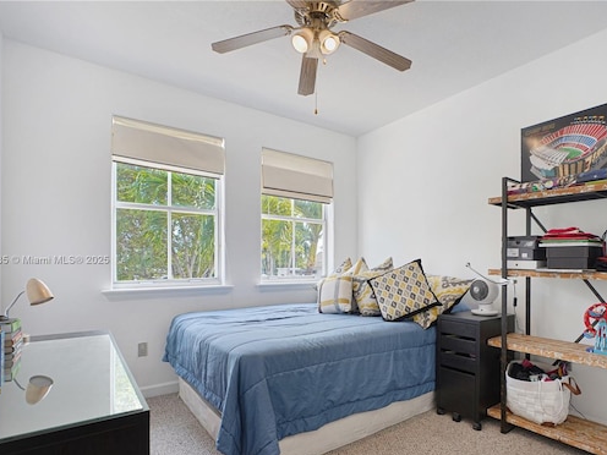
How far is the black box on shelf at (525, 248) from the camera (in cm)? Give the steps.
Edges: (506, 249), (545, 249)
True span ≈ 25.1 cm
Apparent span = 545 - 506 = 39 px
Focal length ≈ 360 px
Distance from the camera = focal length × true span / apparent span = 360 × 25.1 / 39 = 231.7 cm
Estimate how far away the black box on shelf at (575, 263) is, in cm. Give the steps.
Edges: (546, 263), (596, 263)
True span ≈ 29.4 cm
Apparent span = 596 - 546 = 50 px
Distance from the camera = focal length × true span / apparent span = 360 × 29.4 / 50 = 211.7 cm
